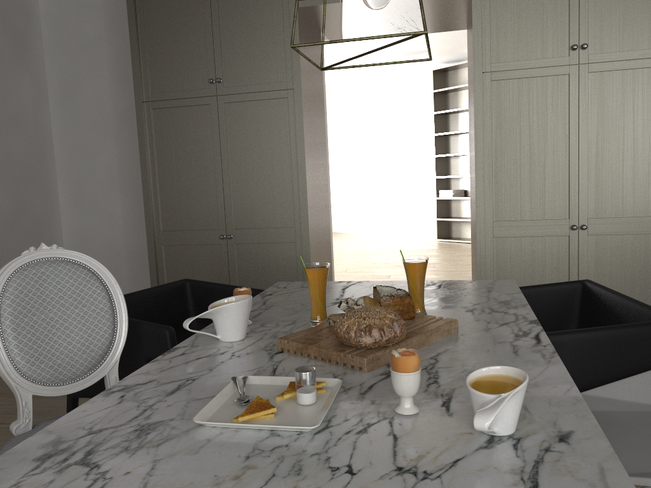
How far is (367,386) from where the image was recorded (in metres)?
1.04

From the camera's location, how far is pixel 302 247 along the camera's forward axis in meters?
3.33

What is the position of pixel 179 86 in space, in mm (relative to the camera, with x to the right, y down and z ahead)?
(-876, -945, 3386)

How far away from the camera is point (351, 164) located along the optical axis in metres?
9.71

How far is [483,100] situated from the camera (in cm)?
301

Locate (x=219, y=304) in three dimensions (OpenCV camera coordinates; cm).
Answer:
(-27, 15, 142)

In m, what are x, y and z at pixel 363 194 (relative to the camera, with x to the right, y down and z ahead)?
(0.65, -0.85, 9.57)

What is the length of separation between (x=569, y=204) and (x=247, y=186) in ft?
5.91

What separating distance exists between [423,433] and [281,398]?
0.27 m

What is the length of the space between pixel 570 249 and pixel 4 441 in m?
2.79

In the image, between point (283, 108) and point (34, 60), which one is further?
point (34, 60)

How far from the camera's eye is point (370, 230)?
9528mm

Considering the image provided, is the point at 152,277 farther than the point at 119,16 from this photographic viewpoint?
No

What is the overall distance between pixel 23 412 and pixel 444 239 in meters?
7.02

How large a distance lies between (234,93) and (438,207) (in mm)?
5235

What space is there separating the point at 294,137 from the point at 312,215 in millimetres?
468

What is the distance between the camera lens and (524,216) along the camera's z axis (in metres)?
3.05

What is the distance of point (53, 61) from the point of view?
162 inches

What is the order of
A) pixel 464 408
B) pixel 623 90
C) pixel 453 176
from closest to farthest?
pixel 464 408
pixel 623 90
pixel 453 176

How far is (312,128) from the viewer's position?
3.42 meters

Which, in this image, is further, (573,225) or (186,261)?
(186,261)

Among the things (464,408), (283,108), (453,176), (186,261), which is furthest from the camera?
(453,176)

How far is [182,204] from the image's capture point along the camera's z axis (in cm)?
348
